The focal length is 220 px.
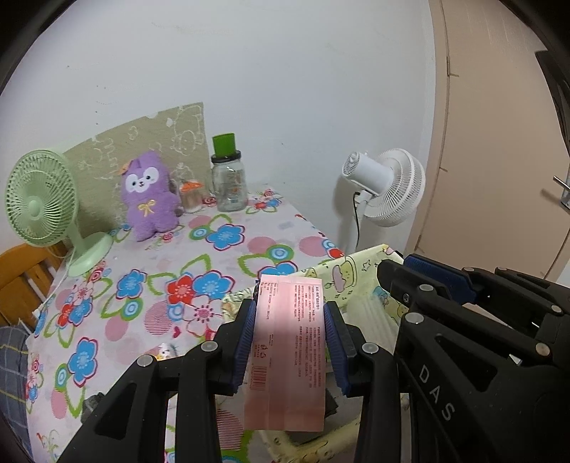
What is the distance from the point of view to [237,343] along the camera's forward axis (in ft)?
0.267

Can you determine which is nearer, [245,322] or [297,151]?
[245,322]

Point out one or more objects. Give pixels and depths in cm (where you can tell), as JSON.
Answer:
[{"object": "green fan", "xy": [41, 203]}, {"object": "purple plush", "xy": [150, 196], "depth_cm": 43.2}, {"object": "white fan", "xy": [388, 189], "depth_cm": 65.4}, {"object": "yellow bin", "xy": [356, 281], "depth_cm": 25.1}, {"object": "floral tablecloth", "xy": [228, 249], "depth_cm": 41.3}]

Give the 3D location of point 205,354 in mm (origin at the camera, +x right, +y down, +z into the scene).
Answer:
(-31, 39, 71)

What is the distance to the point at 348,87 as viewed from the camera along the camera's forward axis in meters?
0.597

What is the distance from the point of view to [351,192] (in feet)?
2.883

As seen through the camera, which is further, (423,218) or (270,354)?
(423,218)

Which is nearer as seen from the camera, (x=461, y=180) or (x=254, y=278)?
(x=254, y=278)

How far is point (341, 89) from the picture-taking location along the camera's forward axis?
1.954 ft

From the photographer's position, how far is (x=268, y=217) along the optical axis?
1.654ft

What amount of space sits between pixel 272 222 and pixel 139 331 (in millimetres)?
347

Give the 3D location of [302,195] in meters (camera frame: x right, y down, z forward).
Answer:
(0.055, -0.194, 0.782)

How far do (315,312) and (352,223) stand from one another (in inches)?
36.43

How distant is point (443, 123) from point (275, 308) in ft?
3.900

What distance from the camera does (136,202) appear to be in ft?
1.381

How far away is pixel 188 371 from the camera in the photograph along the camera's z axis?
0.202ft

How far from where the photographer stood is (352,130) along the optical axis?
27.97 inches

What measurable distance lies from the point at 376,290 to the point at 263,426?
227 mm
